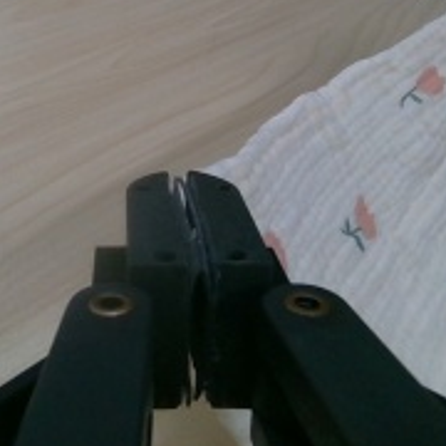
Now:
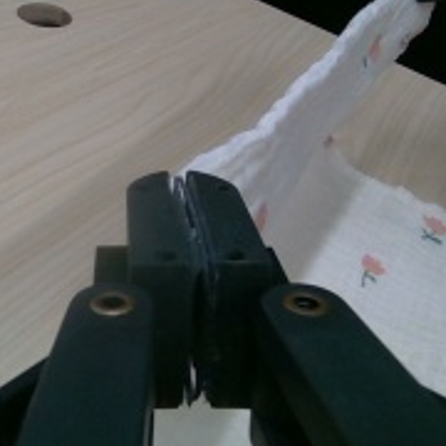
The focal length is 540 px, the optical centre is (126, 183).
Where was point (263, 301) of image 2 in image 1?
on the gripper
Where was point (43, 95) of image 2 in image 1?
[159, 48]
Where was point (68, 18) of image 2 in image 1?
out of view
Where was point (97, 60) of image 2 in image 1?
[215, 15]
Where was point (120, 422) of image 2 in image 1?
on the gripper
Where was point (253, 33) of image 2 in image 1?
out of view
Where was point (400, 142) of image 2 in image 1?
out of view
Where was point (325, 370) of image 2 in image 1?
on the gripper
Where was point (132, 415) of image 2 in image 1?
on the gripper
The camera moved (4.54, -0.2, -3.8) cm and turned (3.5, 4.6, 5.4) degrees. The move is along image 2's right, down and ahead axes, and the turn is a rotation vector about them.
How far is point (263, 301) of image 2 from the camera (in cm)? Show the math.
In image 1: it moves with the camera, so can't triangulate
Depth by eye ≈ 7.1 cm
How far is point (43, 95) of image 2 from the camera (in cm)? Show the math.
In image 1: (159, 48)
Lens distortion: small
Corrected for the turn = (159, 48) rotated by (-3.5, -4.6, -5.4) degrees = (104, 82)
Parallax in x = 104 - 43 = 61 px
Pixels from centre = 104 - 126 = -22 px
Depth = (focal length * move right - pixels from centre * move ahead) / parallax = (540 * 4.54 - (-22) * (-3.8)) / 61 = (2451.6 - 83.6) / 61 = 2368 / 61 = 38.8 cm
